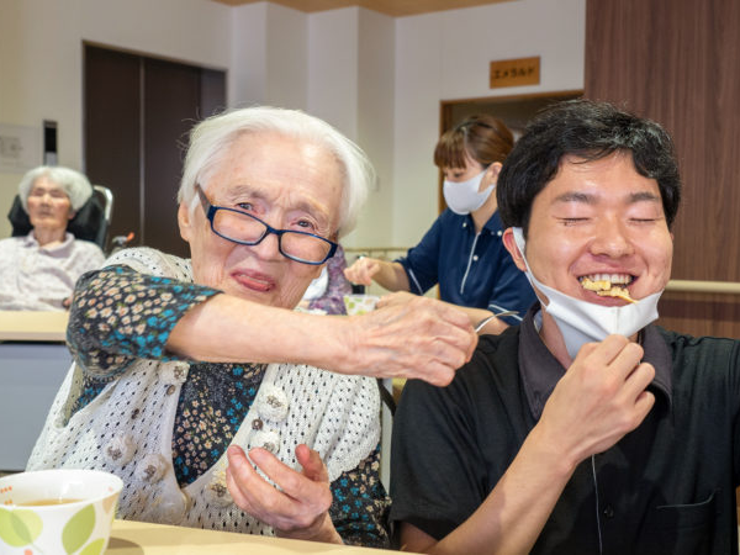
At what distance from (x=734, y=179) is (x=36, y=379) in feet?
8.43

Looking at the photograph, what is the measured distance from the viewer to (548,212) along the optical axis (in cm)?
115

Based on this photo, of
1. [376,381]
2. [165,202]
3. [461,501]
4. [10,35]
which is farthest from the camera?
[165,202]

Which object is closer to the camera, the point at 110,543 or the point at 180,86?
the point at 110,543

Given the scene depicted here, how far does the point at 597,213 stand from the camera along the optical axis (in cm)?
111

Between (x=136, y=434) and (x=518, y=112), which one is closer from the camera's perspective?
(x=136, y=434)

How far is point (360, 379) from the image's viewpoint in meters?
1.22

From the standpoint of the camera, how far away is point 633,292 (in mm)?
1107

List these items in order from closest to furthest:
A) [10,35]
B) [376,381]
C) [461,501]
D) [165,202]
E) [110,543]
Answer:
[110,543] < [461,501] < [376,381] < [10,35] < [165,202]

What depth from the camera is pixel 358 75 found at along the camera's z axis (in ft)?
22.7

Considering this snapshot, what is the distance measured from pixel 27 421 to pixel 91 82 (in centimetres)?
417

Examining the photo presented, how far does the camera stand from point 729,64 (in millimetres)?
3127

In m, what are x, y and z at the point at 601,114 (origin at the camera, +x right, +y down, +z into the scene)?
(0.33, -0.23, 1.16)

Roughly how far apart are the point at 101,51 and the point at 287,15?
1.68 meters

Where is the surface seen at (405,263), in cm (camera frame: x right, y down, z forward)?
(14, -6, 336)

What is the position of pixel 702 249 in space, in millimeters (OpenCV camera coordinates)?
(1306, -109, 3207)

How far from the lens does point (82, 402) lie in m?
1.12

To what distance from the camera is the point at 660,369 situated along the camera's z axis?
1116 millimetres

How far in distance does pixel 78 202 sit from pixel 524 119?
13.4 ft

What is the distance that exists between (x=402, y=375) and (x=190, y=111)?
632 centimetres

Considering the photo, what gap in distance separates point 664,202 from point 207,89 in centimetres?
613

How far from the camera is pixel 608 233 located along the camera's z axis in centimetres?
109

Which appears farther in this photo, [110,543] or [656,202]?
[656,202]
